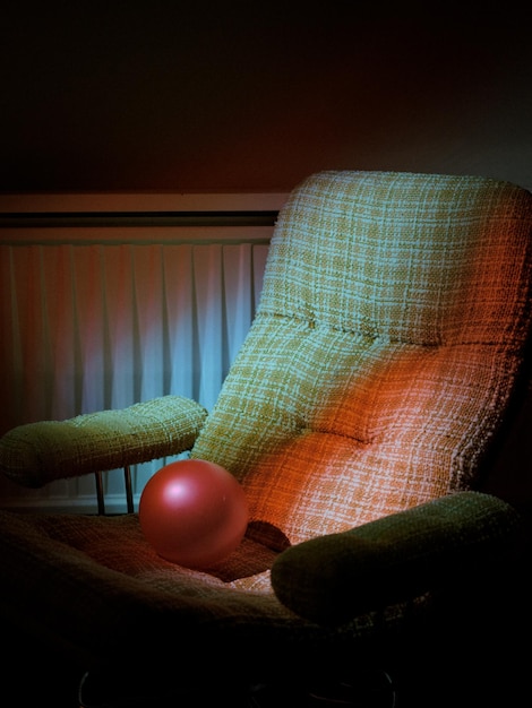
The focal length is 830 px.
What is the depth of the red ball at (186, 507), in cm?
134.7
